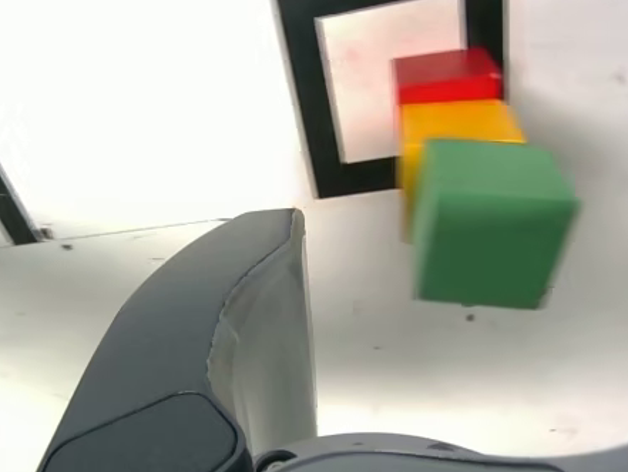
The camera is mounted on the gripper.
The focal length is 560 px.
I'd like to know which is nearer the camera: the red cube at 445,73 or the green cube at 490,218.
(a) the red cube
(b) the green cube
b
The spot at pixel 600,340 is it farther from camera than the yellow cube at 462,124?
(a) Yes
(b) No
a
Which is at a greater distance from the camera, the spot at pixel 538,245 or the spot at pixel 509,70?
(a) the spot at pixel 509,70
(b) the spot at pixel 538,245
a
Camera distance of the spot at pixel 231,0?
(a) 250 mm
(b) 549 mm
a
Along the viewing direction, how far away is the spot at pixel 544,411?
(a) 368 mm
(b) 182 mm
a
Using depth, how far is the spot at pixel 544,411 from the yellow cube at 462,124?
(a) 127 mm
(b) 65 mm
(c) 249 mm
c
From the camera's point of view, is the spot at pixel 456,409 more than 200 mm away?
(a) Yes
(b) No
a
